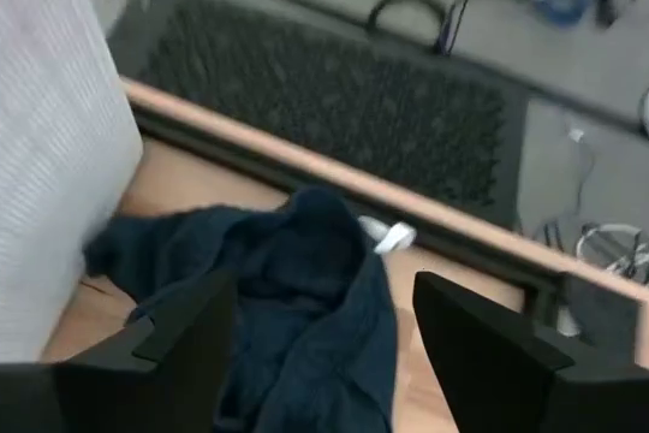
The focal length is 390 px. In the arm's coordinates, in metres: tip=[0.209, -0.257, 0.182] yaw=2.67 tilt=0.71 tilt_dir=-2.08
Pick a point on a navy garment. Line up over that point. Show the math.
Navy garment: pixel (311, 372)
Going straight down, the gripper lands at: (298, 329)
Gap right in the image ≈ 0.009 m
Gap up in the image ≈ -0.027 m
Image right, in the arm's axes = (cos(yaw), sin(yaw)) = (cos(2.67), sin(2.67)) = (-0.891, 0.454)
Image up, in the arm's axes = (-sin(yaw), cos(yaw)) = (-0.454, -0.891)
Move = gap right * image right + gap up * image up = 0.009 * (-0.891, 0.454) + (-0.027) * (-0.454, -0.891) = (0.004, 0.028) m
New position = tip + move = (0.209, -0.257) + (0.004, 0.028) = (0.213, -0.229) m
Length of the move = sqrt(0.004^2 + 0.028^2) = 0.028 m
Lined up to begin with (within 0.02 m)? 0.028 >= 0.02, so no
